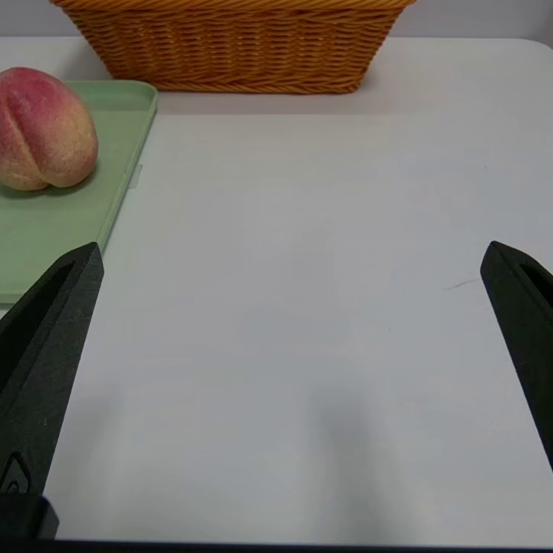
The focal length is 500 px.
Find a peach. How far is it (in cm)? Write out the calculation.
Position in the image: (33, 124)
Opposite edges: (28, 68), (40, 188)
Size in pixels = sqrt((40 - 28)^2 + (188 - 68)^2) = 121 px
Real size: about 7.1 cm
Distance = focal length * real size / size in pixels = 500 * 7.1 / 121 = 29.3 cm
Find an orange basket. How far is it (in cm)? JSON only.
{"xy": [293, 47], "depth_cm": 41.0}
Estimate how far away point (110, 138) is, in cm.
38.5
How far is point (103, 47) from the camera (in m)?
0.42
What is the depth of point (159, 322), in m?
0.25
